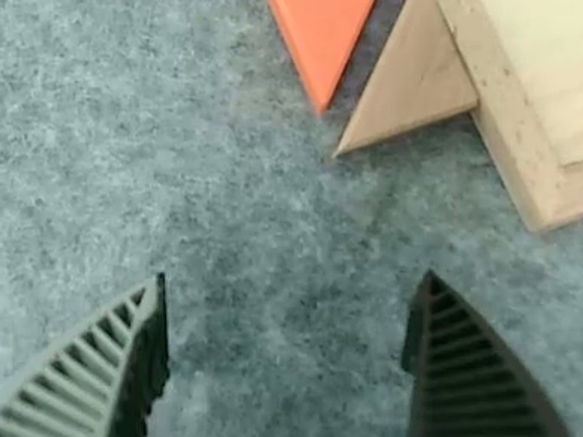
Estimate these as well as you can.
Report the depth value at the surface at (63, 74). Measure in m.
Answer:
0.143 m.
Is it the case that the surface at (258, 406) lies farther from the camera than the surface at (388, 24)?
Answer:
No.
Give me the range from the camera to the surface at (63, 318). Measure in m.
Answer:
0.131 m.
